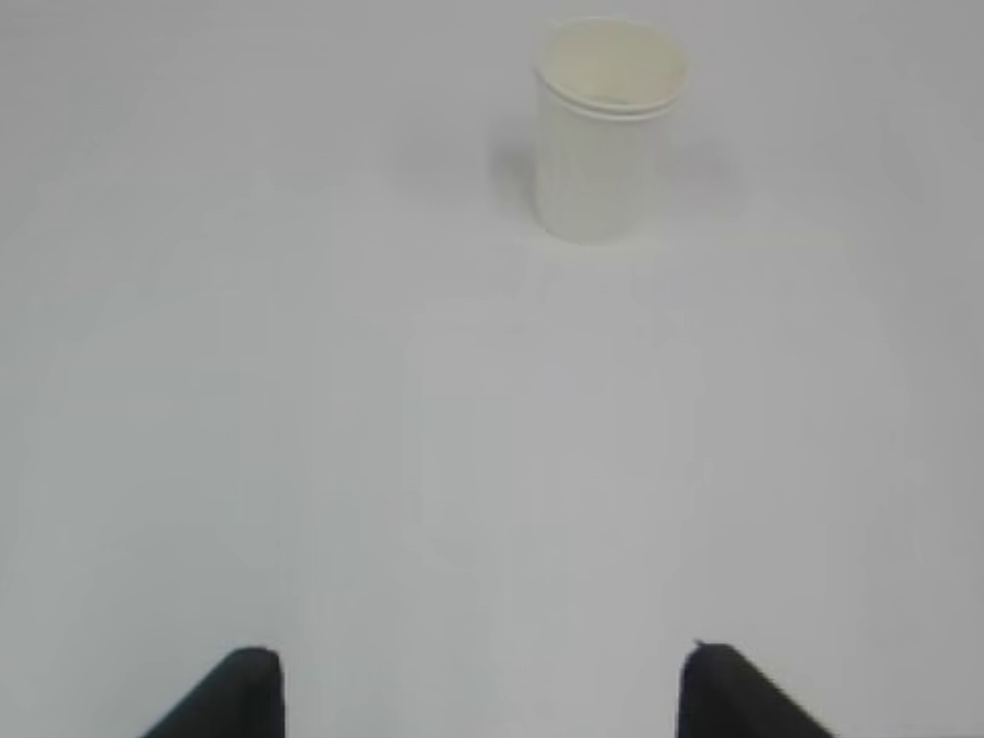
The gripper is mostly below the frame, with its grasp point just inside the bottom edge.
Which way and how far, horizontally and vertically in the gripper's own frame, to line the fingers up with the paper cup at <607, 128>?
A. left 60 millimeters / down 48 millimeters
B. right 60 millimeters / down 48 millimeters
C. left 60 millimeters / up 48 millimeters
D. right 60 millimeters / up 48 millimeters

D.

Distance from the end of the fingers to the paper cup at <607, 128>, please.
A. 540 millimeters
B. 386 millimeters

B.

